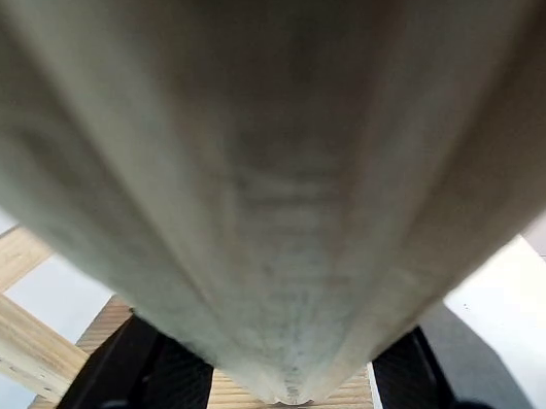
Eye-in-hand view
In this image, the depth of the point at (84, 99) is roughly 4.0 cm.
From the lens, the point at (384, 39) is about 3.5 cm away.
The camera depth at the point at (381, 301) is 5.4 cm.
